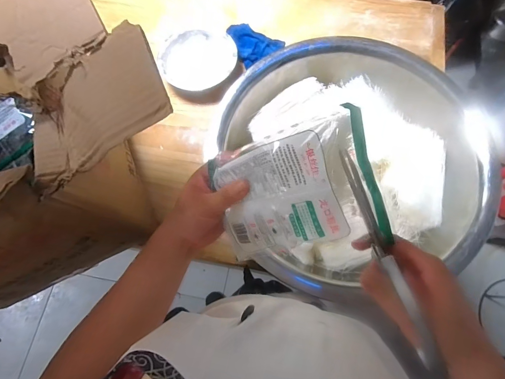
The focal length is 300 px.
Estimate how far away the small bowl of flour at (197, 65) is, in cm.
77.5
